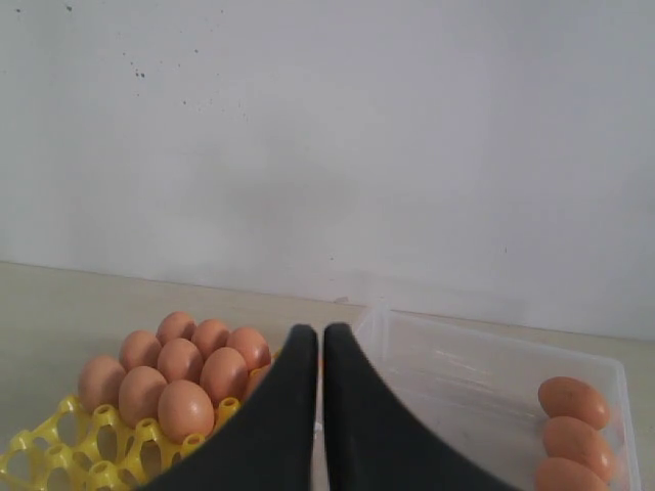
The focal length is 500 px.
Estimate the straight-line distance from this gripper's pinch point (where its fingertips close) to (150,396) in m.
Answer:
0.373

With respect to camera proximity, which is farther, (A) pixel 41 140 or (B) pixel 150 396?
(A) pixel 41 140

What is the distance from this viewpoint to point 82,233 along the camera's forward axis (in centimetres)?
83.9

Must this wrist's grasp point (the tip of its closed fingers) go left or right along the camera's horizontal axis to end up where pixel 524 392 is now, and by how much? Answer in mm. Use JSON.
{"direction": "right", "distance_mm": 204}

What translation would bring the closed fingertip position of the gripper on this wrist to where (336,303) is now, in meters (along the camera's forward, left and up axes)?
(0.620, -0.016, -0.085)

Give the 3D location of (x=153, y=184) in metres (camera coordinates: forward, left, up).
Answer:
(0.762, 0.259, 0.059)

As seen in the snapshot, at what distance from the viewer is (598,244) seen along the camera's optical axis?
60.3 cm

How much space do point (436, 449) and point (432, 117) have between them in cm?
56.8

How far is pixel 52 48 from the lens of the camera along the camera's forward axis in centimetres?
72.9

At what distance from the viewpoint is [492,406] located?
1.693ft

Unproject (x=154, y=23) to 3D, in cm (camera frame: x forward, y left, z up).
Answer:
(66.9, 22.5, 26.4)

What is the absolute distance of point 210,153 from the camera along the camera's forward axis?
2.340 ft

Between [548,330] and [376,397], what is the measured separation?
0.650m

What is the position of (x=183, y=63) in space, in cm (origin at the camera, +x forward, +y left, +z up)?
(67.6, 18.9, 21.4)

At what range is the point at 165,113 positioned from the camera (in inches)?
28.01

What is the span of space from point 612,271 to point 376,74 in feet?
1.211

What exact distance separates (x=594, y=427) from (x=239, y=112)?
1.743 feet

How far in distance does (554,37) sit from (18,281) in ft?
2.839

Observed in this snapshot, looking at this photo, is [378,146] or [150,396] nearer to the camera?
[150,396]

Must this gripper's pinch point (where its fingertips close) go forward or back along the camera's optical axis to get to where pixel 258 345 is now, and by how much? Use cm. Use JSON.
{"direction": "forward", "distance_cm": 39.1}

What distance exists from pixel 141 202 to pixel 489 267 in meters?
0.519

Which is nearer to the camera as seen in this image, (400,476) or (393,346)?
(400,476)

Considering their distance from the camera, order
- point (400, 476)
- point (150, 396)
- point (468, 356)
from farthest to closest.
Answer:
point (468, 356)
point (150, 396)
point (400, 476)

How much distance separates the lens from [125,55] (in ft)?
2.292

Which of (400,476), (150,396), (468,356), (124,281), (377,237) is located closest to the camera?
(400,476)

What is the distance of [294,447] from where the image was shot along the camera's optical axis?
70 mm

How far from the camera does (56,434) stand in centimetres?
44.3
